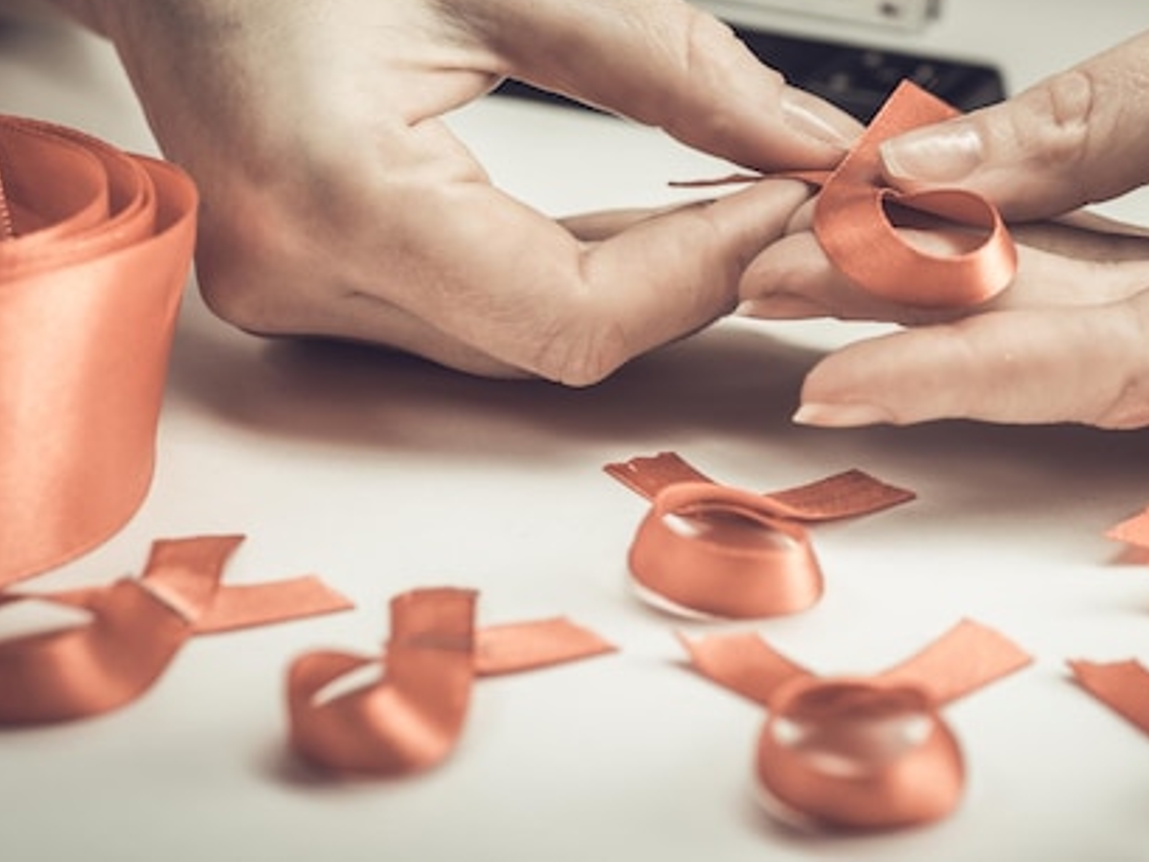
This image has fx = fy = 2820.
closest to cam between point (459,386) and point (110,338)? point (110,338)
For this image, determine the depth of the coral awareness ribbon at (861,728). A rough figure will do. 11 inches
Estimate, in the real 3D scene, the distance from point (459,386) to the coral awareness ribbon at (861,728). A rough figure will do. 4 inches
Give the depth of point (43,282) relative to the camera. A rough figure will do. 12 inches
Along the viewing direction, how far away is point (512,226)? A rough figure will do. 13 inches
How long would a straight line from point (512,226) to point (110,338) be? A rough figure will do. 2 inches
